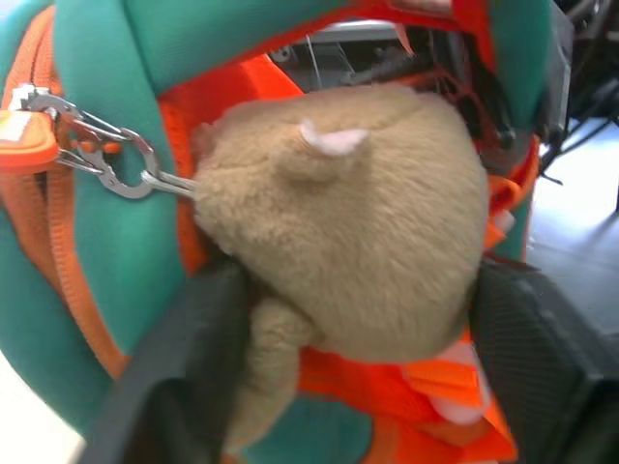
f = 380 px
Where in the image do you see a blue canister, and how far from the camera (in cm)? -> I don't see any blue canister in this image.
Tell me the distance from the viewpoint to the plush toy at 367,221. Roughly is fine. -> around 8 cm
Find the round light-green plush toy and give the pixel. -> This photo doesn't show any round light-green plush toy.
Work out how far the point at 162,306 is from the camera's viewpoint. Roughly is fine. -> around 8 cm
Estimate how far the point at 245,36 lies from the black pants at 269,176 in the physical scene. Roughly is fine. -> I don't see any black pants in this image.
